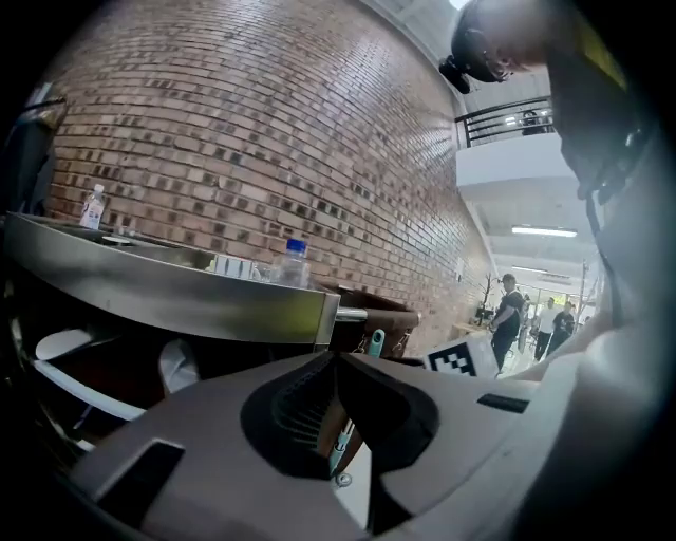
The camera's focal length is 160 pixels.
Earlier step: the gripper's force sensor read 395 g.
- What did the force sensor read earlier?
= 395 g
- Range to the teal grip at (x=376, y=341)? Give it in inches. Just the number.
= 11.6
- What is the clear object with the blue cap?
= It is a clear plastic bottle.
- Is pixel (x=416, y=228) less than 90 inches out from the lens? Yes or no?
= yes
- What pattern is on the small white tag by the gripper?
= Black and white squares
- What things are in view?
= In view are a brick wall, a metal-edged table, bottles, a gripper, a black and white marker, a balcony railing and several people.
